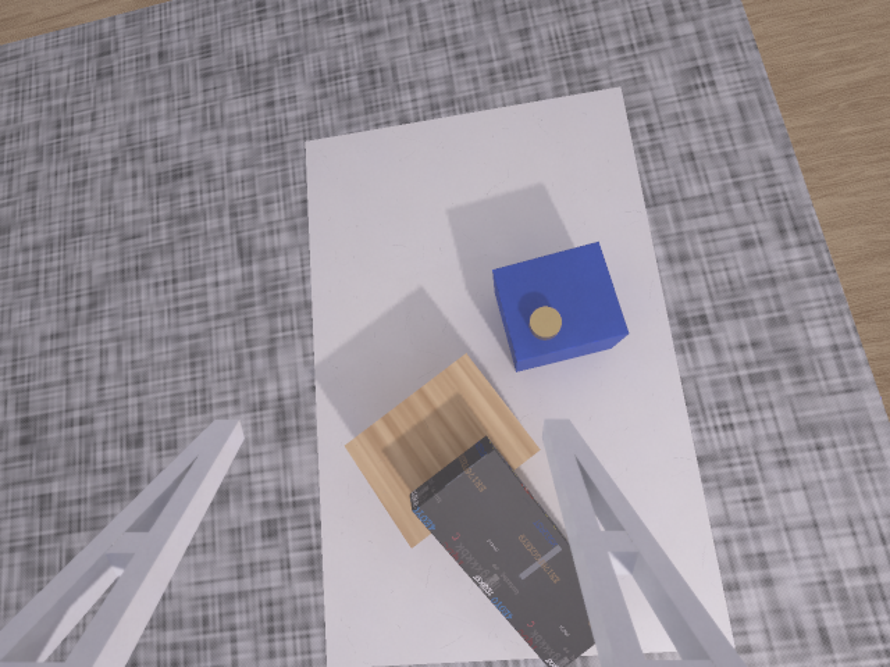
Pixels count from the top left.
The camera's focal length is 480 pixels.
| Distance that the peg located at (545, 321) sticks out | 10 mm |
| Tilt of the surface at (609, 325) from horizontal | 0° |
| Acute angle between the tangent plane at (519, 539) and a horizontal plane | 27° |
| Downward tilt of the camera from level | 76° |
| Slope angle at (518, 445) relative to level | 0° |
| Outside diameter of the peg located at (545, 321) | 19 mm |
